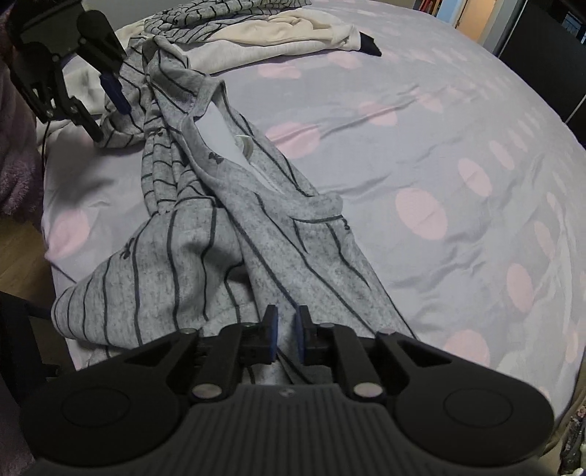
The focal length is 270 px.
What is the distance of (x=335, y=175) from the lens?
0.30m

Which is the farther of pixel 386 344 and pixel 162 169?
pixel 162 169

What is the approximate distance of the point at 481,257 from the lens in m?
0.29

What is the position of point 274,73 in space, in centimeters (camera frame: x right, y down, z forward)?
(-2.5, -28.2, 38.2)

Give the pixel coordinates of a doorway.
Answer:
(480, 18)

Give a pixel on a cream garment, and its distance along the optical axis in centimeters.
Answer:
[278, 37], 37.9 centimeters

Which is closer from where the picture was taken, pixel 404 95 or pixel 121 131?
pixel 121 131

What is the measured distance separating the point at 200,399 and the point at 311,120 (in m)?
0.36

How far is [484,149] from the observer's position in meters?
0.40

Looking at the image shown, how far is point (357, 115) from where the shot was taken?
1.211ft

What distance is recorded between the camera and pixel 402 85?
442mm

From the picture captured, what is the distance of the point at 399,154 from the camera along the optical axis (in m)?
0.34

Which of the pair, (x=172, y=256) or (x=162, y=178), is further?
(x=162, y=178)

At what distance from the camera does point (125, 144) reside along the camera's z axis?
291 millimetres

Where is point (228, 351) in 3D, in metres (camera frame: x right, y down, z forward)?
(-0.018, 0.031, 0.078)

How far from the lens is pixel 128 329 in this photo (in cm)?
16.7

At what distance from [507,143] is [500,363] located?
469 mm

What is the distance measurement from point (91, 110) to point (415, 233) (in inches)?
19.35

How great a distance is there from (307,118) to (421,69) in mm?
416
